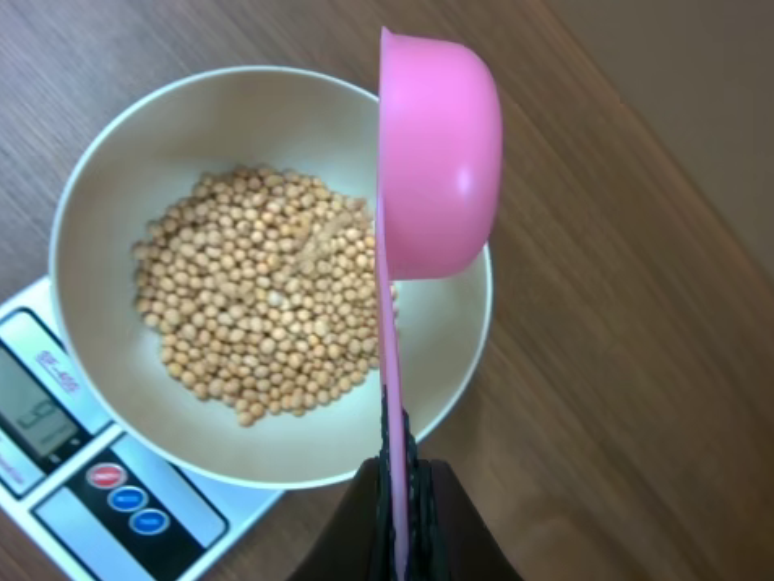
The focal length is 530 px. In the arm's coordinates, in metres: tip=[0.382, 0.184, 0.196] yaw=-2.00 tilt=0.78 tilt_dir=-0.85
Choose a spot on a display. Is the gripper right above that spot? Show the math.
Display: pixel (20, 400)
Spot straight below the gripper: (289, 456)
Gap right in the image ~ -0.110 m
Gap up in the image ~ 0.021 m
Image right, in the arm's axes = (cos(yaw), sin(yaw)) = (cos(-2.00), sin(-2.00)) = (-0.416, -0.909)
Image up, in the arm's axes = (-sin(yaw), cos(yaw)) = (0.909, -0.416)
Move = gap right * image right + gap up * image up = -0.110 * (-0.416, -0.909) + 0.021 * (0.909, -0.416) = (0.065, 0.091) m
New position = tip + move = (0.382, 0.184) + (0.065, 0.091) = (0.447, 0.275) m
Length of the move = sqrt(0.065**2 + 0.091**2) = 0.112 m
Lined up (within 0.02 m)? 0.112 >= 0.02, so no
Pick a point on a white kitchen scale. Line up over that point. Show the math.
White kitchen scale: pixel (125, 516)
Spot straight below the gripper: (289, 456)
Gap right in the image ~ -0.061 m
Gap up in the image ~ -0.029 m
Image right, in the arm's axes = (cos(yaw), sin(yaw)) = (cos(-2.00), sin(-2.00)) = (-0.416, -0.909)
Image up, in the arm's axes = (-sin(yaw), cos(yaw)) = (0.909, -0.416)
Move = gap right * image right + gap up * image up = -0.061 * (-0.416, -0.909) + (-0.029) * (0.909, -0.416) = (-0.001, 0.068) m
New position = tip + move = (0.382, 0.184) + (-0.001, 0.068) = (0.381, 0.252) m
Length of the move = sqrt((-0.001)**2 + 0.068**2) = 0.068 m
Already lined up (within 0.02 m)? 0.068 >= 0.02, so no
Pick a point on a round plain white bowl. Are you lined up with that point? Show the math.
Round plain white bowl: pixel (288, 119)
Spot straight below the gripper: (289, 456)
Gap right in the image ~ -0.011 m
Gap up in the image ~ 0.149 m
Image right, in the arm's axes = (cos(yaw), sin(yaw)) = (cos(-2.00), sin(-2.00)) = (-0.416, -0.909)
Image up, in the arm's axes = (-sin(yaw), cos(yaw)) = (0.909, -0.416)
Move = gap right * image right + gap up * image up = -0.011 * (-0.416, -0.909) + 0.149 * (0.909, -0.416) = (0.140, -0.052) m
New position = tip + move = (0.382, 0.184) + (0.140, -0.052) = (0.522, 0.132) m
Length of the move = sqrt(0.140**2 + (-0.052)**2) = 0.149 m
Lined up (within 0.02 m)? 0.149 >= 0.02, so no
